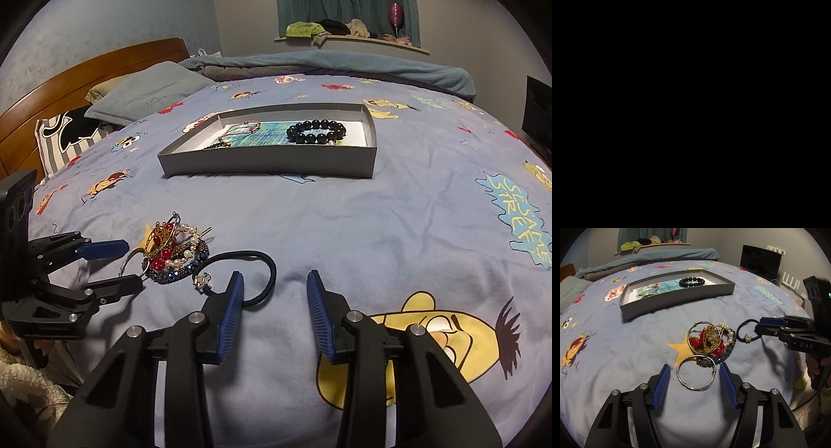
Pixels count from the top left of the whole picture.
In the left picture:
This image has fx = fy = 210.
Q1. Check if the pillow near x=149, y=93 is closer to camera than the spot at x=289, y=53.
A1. Yes.

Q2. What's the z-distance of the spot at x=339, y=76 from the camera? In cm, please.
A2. 82.6 cm.

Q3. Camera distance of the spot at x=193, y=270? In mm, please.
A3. 150 mm.

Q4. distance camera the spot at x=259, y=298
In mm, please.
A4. 121 mm.

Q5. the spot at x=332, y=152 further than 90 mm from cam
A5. Yes.

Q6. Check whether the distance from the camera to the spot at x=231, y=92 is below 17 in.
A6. No.

